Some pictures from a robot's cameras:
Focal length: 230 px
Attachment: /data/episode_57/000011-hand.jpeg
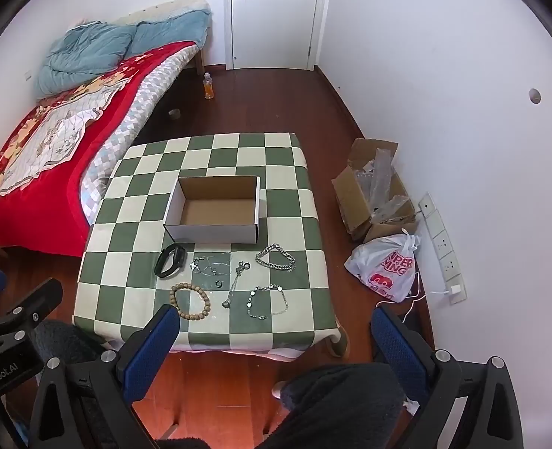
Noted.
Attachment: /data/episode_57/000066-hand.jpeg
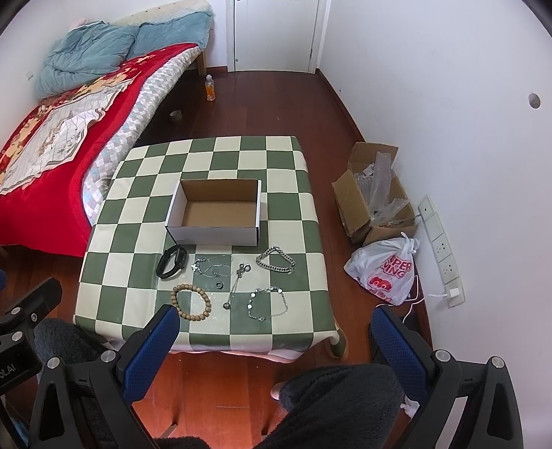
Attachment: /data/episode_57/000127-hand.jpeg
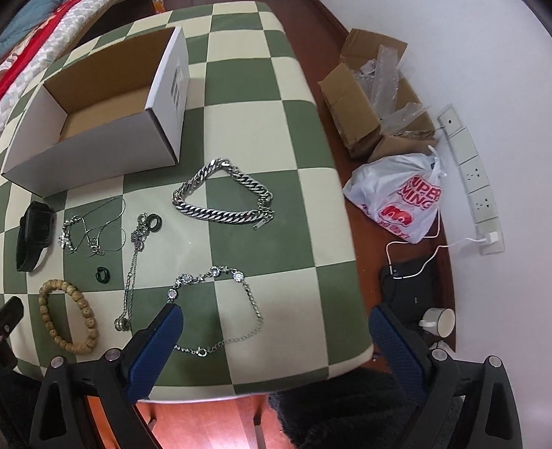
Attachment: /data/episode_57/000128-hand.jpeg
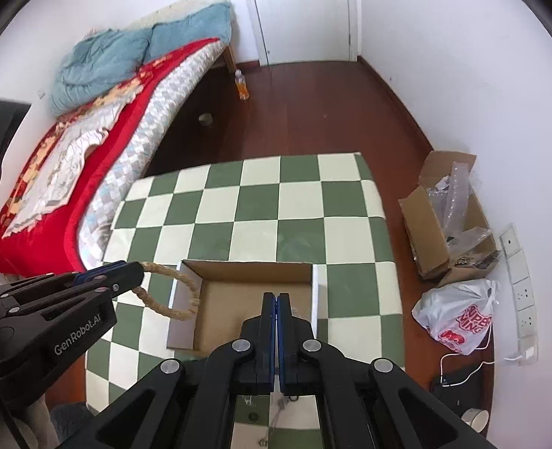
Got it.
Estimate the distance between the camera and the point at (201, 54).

1046 millimeters

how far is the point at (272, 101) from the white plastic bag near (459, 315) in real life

1555 millimeters

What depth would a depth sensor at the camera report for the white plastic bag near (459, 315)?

468 millimeters

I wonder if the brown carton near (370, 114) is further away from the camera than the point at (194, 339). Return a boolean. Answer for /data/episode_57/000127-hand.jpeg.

True

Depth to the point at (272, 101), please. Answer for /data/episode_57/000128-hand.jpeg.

1412 millimeters

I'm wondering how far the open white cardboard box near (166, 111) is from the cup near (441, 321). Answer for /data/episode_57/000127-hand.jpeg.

764 millimeters

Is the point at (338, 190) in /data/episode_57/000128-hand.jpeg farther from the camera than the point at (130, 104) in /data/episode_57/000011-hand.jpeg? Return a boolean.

False

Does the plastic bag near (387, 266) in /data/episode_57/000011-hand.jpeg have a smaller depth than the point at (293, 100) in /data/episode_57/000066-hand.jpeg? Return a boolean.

True

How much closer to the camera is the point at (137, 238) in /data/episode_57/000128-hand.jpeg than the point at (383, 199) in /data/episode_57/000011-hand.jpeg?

583 millimeters

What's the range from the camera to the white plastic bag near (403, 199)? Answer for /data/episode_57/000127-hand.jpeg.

521 millimeters

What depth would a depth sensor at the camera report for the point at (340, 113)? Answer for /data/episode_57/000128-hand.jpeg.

1252 millimeters

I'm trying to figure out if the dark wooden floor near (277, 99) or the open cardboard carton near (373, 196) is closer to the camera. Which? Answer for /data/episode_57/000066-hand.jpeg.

The open cardboard carton

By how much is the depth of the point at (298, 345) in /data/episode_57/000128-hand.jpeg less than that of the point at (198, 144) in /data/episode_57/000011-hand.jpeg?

546 millimeters

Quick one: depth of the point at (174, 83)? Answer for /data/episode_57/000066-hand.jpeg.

1065 millimeters

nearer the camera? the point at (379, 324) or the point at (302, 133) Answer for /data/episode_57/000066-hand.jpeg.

The point at (379, 324)

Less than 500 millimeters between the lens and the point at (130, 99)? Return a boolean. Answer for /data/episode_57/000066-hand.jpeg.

False

